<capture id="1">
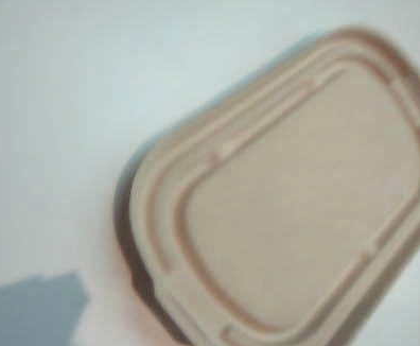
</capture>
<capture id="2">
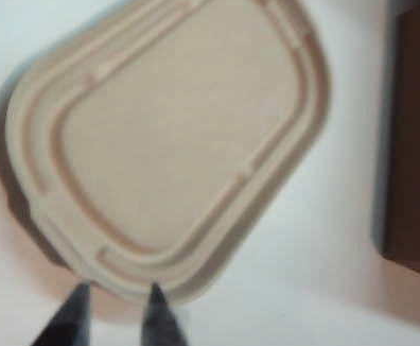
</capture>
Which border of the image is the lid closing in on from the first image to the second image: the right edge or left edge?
Left edge
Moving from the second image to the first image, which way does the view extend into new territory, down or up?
Up
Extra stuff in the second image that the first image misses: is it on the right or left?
Right
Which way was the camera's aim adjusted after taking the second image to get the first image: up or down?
Up
